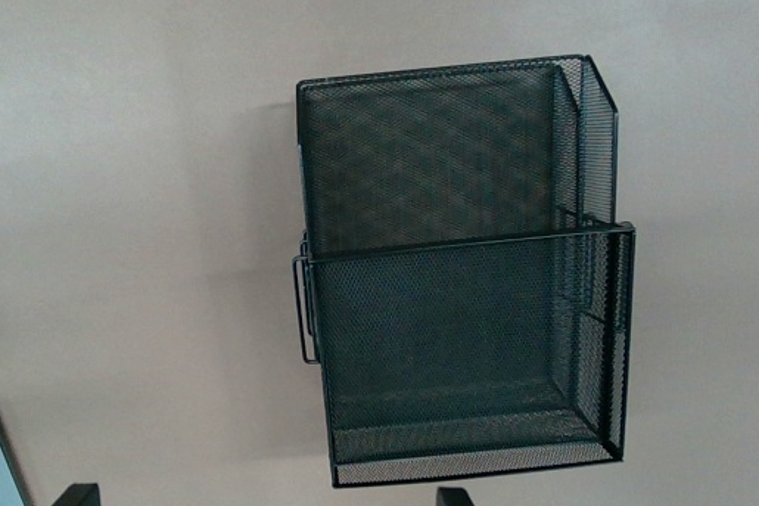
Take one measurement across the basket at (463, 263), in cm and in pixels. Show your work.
Real size: about 36.8 cm
Edges: (446, 68), (484, 474)
Size in pixels = sqrt((484 - 446)^2 + (474 - 68)^2) = 408 px
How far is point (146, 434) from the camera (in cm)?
63.7
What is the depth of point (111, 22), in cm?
52.4
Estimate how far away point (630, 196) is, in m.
0.57
